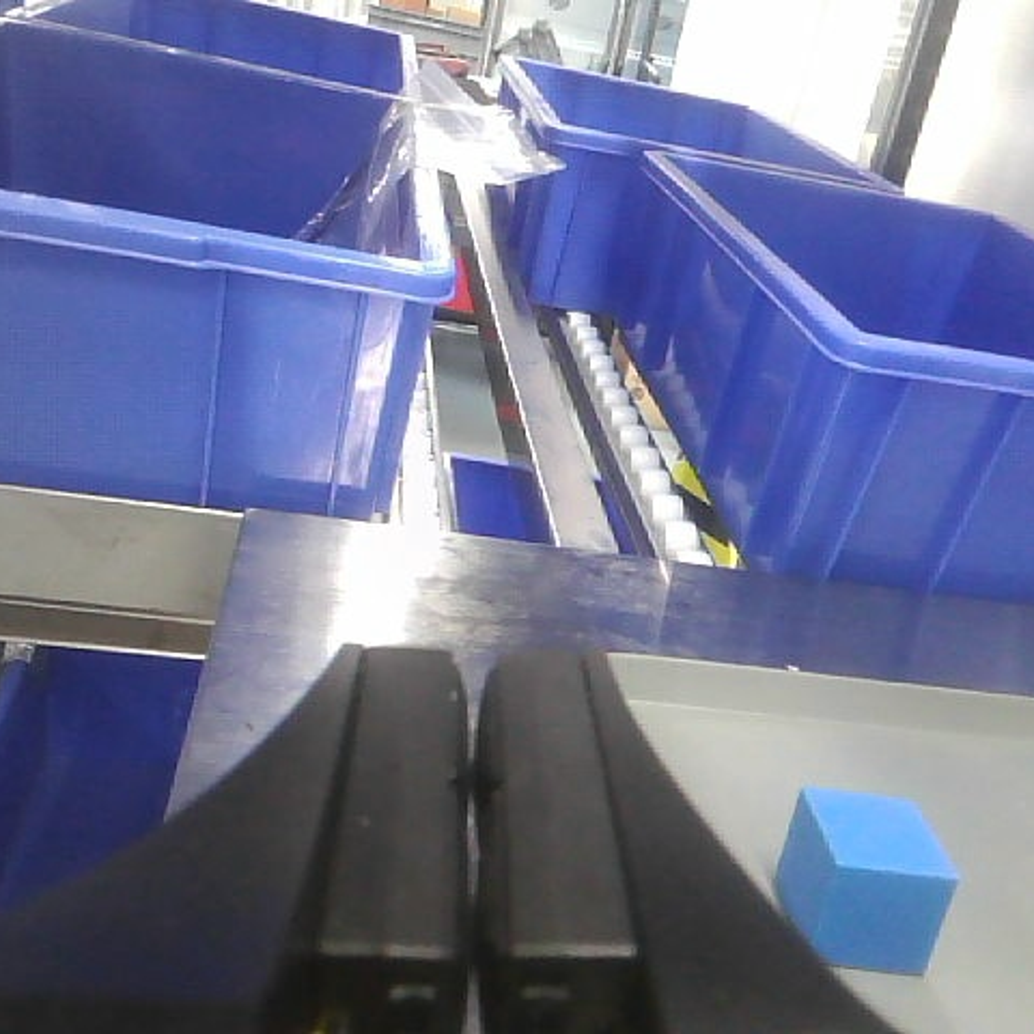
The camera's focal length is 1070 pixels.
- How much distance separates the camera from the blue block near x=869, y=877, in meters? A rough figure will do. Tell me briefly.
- In camera coordinates, the blue block near x=869, y=877 has a depth of 0.29 m.
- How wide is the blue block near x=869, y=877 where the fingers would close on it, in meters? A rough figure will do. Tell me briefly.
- Width-wise, the blue block near x=869, y=877 comes in at 0.05 m.
